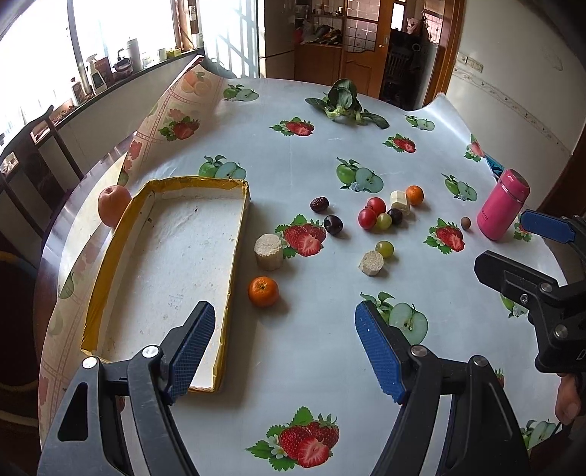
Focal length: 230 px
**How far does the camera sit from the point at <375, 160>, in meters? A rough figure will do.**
Roughly 0.44 m from the viewpoint.

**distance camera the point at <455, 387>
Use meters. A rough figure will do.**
It's about 0.06 m away.

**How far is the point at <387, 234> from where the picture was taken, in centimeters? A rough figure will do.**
34 cm, roughly.

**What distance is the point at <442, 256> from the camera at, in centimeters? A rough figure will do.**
Looks like 31 cm.

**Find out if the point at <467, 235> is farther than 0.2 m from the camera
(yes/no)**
Yes

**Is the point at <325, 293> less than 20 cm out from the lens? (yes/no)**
No

